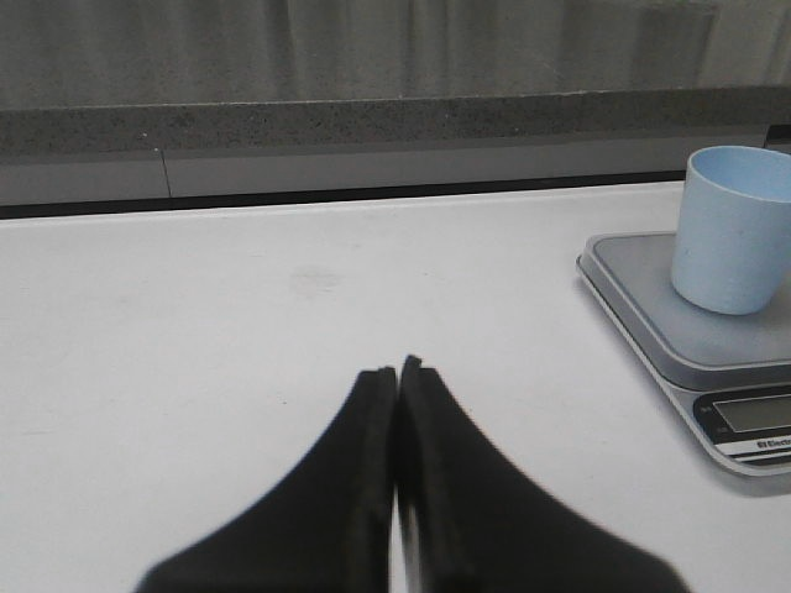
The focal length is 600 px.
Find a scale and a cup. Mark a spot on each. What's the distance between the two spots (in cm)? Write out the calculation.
Scale: at (721, 367), depth ~ 33.3 cm
Cup: at (732, 256), depth ~ 34.2 cm
Offset across the image ~ 6.2 cm
Depth offset = 34.2 - 33.3 = 0.9 cm
Distance = sqrt(offset across the image**2 + depth offset**2) = sqrt(6.2**2 + 0.9**2) = 6.3 cm
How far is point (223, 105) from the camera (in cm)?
50.0
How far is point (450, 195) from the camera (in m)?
0.59
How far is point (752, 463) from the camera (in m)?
0.30
